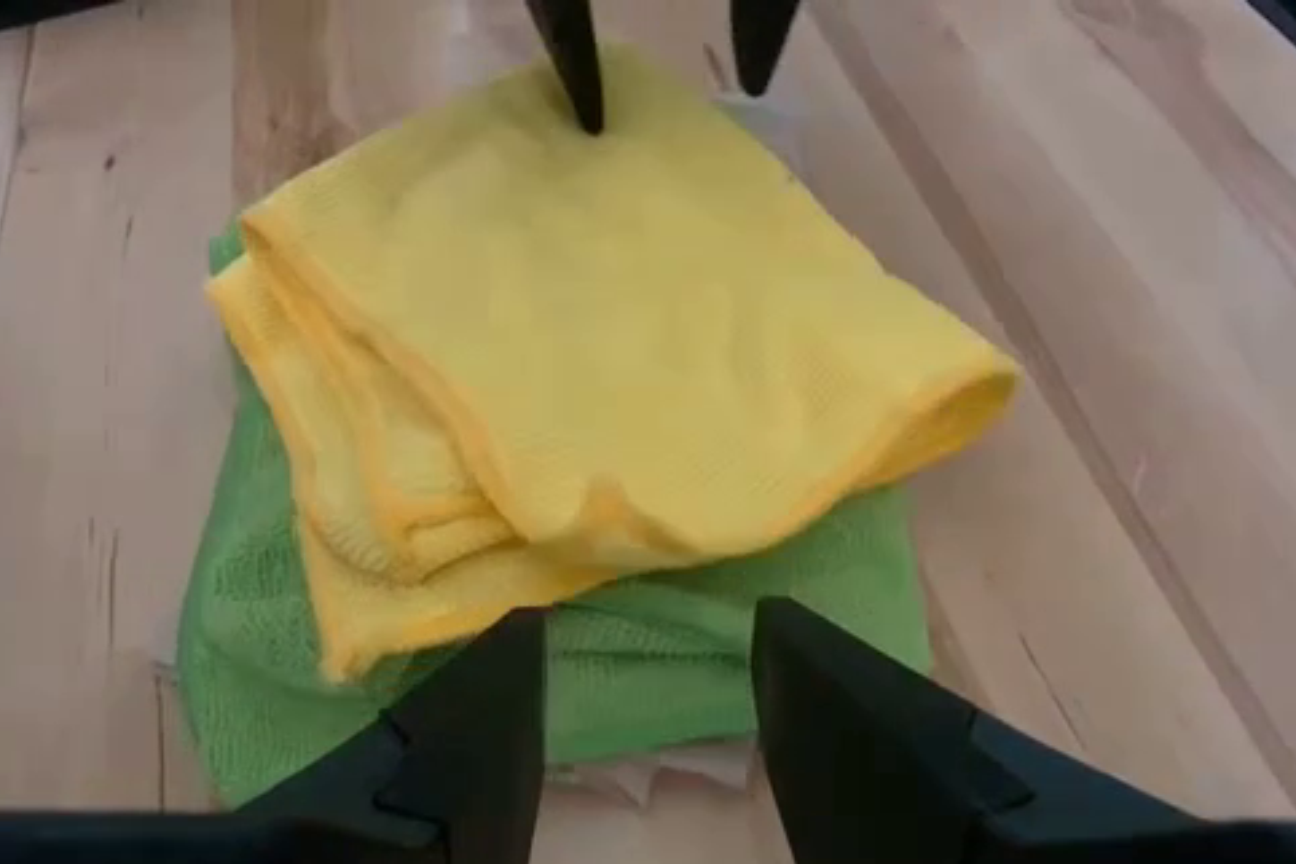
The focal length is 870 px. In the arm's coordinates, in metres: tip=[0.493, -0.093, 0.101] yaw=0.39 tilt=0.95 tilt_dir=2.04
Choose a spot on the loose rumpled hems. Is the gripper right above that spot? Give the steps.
Loose rumpled hems: pixel (347, 460)
Spot straight below the gripper: (682, 825)
Offset right in the picture ≈ -0.065 m
Offset up in the picture ≈ 0.061 m
Picture right, in the arm's axes = (cos(yaw), sin(yaw)) = (cos(0.39), sin(0.39)) = (0.925, 0.380)
Picture up, in the arm's axes = (-sin(yaw), cos(yaw)) = (-0.380, 0.925)
Move = offset right × picture right + offset up × picture up = -0.065 × (0.925, 0.380) + 0.061 × (-0.380, 0.925) = (-0.083, 0.032) m
Target = tip + move = (0.493, -0.093) + (-0.083, 0.032) = (0.410, -0.061) m
Length of the move = √((-0.083)² + 0.032²) = 0.089 m
Lined up (within 0.02 m)? 0.089 ≥ 0.02, so no
